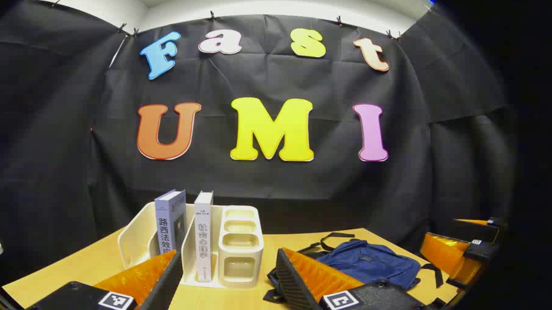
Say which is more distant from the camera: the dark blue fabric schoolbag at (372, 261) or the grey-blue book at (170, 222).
The dark blue fabric schoolbag

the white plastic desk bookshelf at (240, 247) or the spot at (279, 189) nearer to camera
The white plastic desk bookshelf at (240, 247)

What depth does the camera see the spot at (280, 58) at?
87.1 centimetres

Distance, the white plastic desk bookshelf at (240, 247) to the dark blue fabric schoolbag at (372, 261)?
36.6 centimetres

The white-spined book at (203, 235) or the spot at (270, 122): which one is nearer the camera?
The white-spined book at (203, 235)

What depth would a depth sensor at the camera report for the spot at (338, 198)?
81.1 centimetres

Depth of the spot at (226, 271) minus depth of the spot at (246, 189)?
-42.2 centimetres

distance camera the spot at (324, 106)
84.9 centimetres

